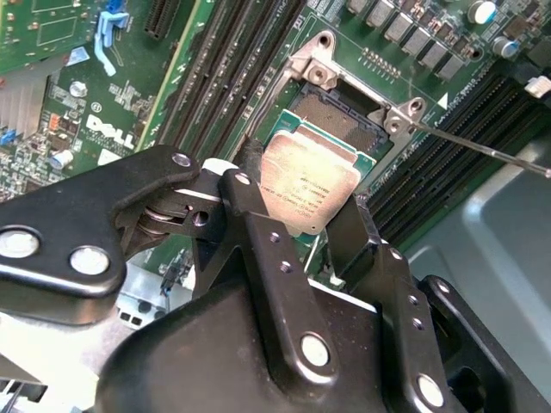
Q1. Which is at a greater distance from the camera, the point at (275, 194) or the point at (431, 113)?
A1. The point at (431, 113) is the more distant one.

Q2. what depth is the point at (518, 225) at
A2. Roughly 6.6 in.

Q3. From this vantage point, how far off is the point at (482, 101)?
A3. 6.5 in from the camera.

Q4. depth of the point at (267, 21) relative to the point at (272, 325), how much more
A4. Depth difference is 3.4 in.

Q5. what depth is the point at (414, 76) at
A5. Somewhere near 6.3 in.

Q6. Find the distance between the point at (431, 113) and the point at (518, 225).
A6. Somewhere around 2.8 in.

